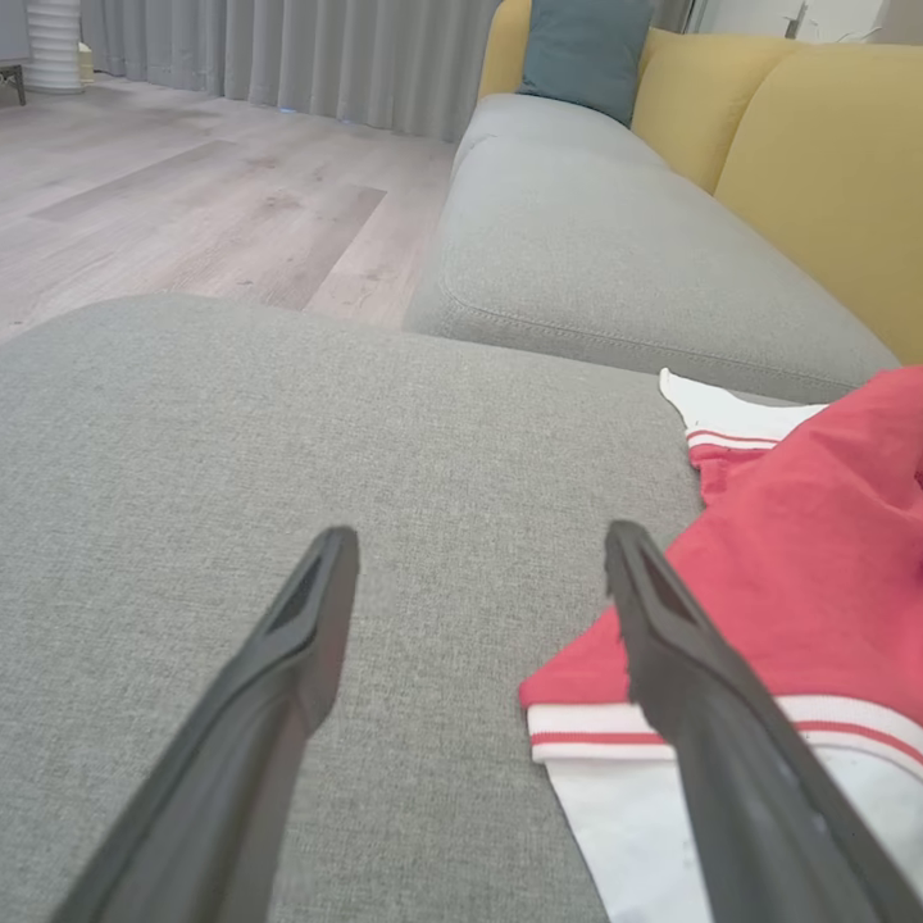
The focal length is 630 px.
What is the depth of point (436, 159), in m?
2.887
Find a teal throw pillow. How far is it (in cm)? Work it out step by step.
Position in the image: (589, 33)
Edge pixels: (529, 40), (638, 63)
Apparent size = √((638 − 529)² + (63 − 40)²) = 111 px
True size ≈ 42.2 cm
Depth = focal length × true size ÷ apparent size = 630 × 42.2 ÷ 111 = 239.5 cm
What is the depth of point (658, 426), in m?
0.369
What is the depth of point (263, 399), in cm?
32.6
